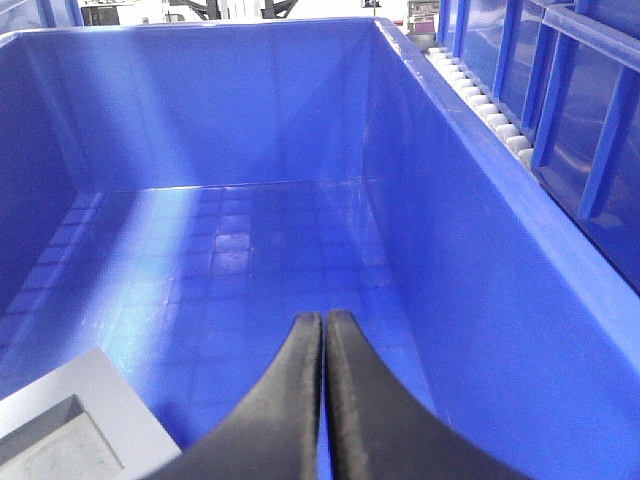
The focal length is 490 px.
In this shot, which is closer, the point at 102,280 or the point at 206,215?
the point at 102,280

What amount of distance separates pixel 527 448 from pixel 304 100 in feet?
1.278

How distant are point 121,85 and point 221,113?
0.321 feet

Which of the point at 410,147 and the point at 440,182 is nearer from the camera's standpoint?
the point at 440,182

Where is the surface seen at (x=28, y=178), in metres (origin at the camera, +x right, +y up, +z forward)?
(-0.263, 0.041, 0.452)

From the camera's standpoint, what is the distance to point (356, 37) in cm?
47.8

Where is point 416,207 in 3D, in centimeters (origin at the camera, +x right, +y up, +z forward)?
(6.9, 1.1, 34.9)

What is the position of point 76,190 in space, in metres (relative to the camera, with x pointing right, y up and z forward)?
(-0.263, 0.036, 0.541)

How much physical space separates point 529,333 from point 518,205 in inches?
2.08

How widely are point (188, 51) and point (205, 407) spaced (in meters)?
0.325

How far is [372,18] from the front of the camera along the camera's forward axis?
0.477 m

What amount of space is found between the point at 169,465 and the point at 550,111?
1.744 ft

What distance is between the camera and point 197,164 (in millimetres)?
543

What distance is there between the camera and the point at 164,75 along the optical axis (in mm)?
485

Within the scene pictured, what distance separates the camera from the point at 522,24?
580mm

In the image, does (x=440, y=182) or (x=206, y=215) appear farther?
(x=206, y=215)

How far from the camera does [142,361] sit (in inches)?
14.02

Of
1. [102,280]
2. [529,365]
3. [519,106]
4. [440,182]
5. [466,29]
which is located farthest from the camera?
[466,29]

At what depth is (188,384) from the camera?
1.110ft

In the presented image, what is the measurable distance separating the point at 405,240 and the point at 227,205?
0.734 feet

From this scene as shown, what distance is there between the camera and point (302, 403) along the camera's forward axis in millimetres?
77

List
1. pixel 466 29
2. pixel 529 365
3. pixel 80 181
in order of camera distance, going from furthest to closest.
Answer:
1. pixel 466 29
2. pixel 80 181
3. pixel 529 365

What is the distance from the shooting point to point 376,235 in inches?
18.73
